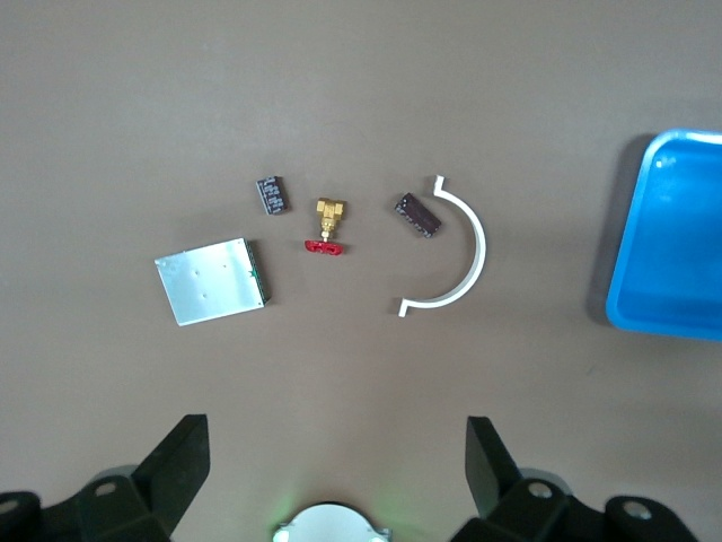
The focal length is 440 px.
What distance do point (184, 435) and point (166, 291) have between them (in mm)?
520

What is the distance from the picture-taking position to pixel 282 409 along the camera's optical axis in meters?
0.681

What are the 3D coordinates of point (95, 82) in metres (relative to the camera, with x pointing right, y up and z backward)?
(-0.360, 0.258, -0.580)

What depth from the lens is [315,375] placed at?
66.5cm

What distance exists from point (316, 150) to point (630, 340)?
1.716ft

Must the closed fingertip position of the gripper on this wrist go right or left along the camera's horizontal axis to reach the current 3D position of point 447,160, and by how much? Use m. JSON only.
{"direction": "right", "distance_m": 0.121}

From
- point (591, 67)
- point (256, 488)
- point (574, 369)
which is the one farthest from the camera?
point (256, 488)

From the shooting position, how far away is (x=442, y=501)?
2.324ft

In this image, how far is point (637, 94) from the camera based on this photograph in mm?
554

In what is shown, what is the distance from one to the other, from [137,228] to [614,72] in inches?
26.55

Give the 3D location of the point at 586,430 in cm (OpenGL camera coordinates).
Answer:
(34.1, -23.8, -66.8)

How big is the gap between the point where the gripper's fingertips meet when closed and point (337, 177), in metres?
0.474

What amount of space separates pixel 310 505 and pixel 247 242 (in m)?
0.446

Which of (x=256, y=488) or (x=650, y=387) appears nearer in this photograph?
(x=650, y=387)

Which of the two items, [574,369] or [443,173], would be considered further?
[574,369]

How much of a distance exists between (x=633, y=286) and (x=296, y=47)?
560 millimetres

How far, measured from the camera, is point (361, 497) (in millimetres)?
713

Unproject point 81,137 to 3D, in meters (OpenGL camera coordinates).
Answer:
(-0.390, 0.191, -0.597)

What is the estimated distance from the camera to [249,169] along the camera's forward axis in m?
0.598

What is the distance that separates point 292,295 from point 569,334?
40.6cm

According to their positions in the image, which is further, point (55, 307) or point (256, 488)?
point (256, 488)

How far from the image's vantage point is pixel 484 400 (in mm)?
663

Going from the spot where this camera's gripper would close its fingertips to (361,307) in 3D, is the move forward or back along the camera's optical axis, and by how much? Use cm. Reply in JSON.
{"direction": "forward", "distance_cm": 47.3}

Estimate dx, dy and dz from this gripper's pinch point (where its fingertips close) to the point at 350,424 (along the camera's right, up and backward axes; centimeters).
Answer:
(-1.2, -16.9, -51.8)

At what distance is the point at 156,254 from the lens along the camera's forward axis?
0.631 meters

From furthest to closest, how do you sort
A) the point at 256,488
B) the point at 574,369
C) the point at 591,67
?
1. the point at 256,488
2. the point at 574,369
3. the point at 591,67

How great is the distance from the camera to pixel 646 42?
0.540 metres
